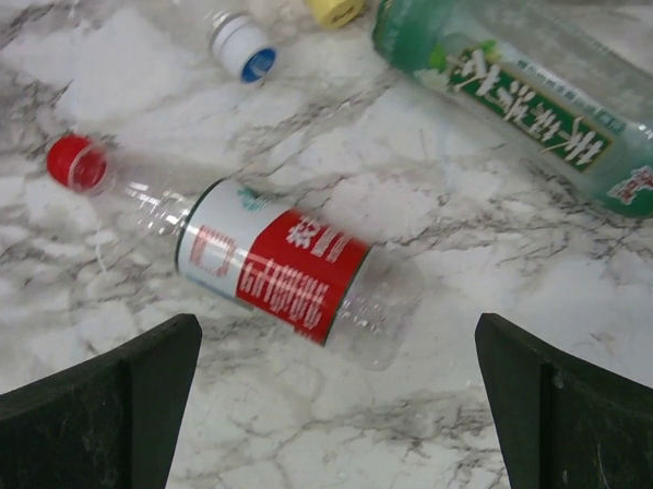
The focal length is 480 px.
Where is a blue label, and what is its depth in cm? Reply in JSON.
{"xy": [258, 66], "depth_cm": 26.5}
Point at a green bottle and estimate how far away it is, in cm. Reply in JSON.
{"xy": [614, 130], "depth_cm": 21.8}
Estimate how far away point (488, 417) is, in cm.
29.0
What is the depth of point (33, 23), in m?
0.315
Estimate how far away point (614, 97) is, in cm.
21.7
